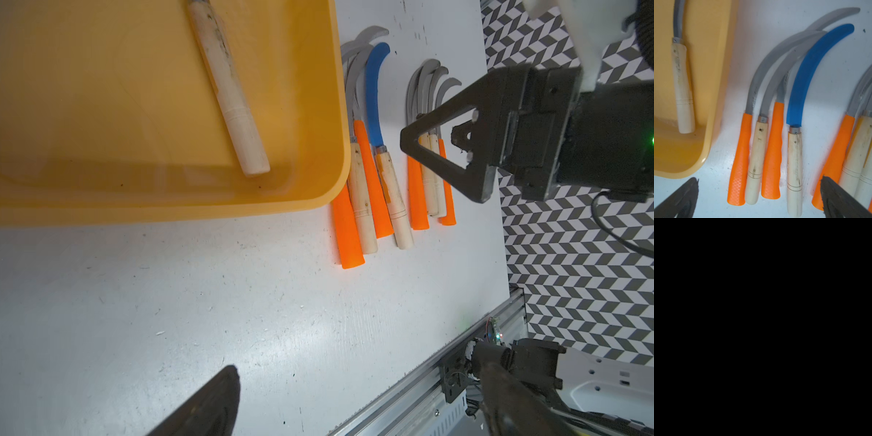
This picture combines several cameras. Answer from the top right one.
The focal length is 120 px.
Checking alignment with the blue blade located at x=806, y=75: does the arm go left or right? Right, as far as I can tell.
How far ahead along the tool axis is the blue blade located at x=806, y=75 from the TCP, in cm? About 12 centimeters, forward only.
